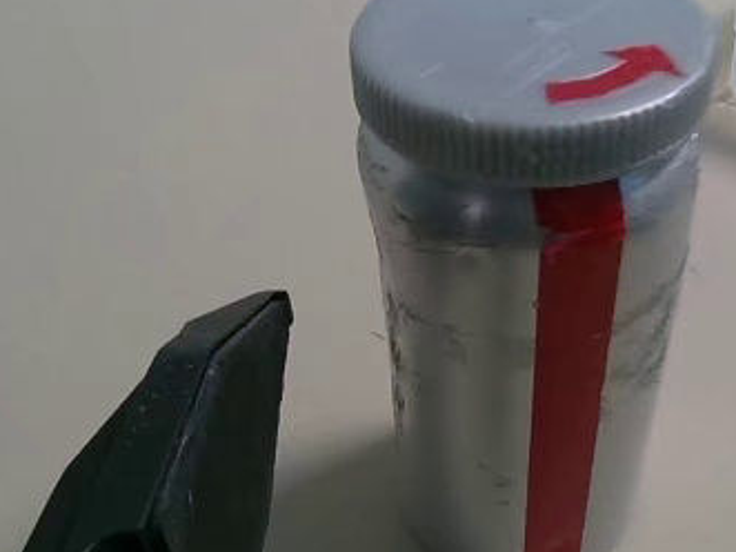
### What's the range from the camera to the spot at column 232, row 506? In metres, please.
0.099 m

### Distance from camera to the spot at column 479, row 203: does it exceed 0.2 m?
no

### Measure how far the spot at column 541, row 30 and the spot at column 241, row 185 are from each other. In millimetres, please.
184 mm

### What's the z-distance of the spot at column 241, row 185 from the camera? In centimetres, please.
28.8 cm

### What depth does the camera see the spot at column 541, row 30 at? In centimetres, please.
11.5 cm

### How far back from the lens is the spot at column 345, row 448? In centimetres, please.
20.8 cm

